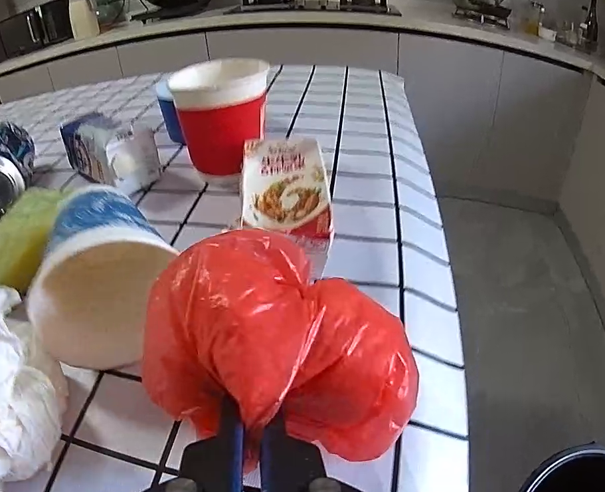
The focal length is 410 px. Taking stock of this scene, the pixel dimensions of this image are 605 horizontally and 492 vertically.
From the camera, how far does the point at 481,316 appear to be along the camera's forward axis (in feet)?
4.30

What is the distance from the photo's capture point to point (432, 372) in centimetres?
17.8

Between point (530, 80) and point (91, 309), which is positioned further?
point (530, 80)

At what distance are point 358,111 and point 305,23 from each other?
1.29 meters

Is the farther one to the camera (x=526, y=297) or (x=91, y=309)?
(x=526, y=297)

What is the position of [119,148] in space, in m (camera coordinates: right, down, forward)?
(-0.126, -0.072, 0.262)

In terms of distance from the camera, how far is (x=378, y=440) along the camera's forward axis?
123 mm

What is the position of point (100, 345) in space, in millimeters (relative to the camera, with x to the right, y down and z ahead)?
(-88, 42, 160)

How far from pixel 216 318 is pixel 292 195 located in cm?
12.6

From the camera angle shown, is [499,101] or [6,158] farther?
[499,101]

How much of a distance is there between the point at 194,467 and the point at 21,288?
19.4 cm

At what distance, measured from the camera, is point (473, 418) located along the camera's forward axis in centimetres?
101.9

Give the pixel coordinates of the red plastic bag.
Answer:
(262, 336)

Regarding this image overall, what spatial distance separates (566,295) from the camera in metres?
1.38

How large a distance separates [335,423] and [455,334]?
10.8cm

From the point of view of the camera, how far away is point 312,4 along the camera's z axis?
154.7 centimetres

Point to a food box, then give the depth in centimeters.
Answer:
(287,190), 23.4 centimeters

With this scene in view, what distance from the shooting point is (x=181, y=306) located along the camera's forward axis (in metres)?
0.12

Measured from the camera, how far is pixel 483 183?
5.827ft
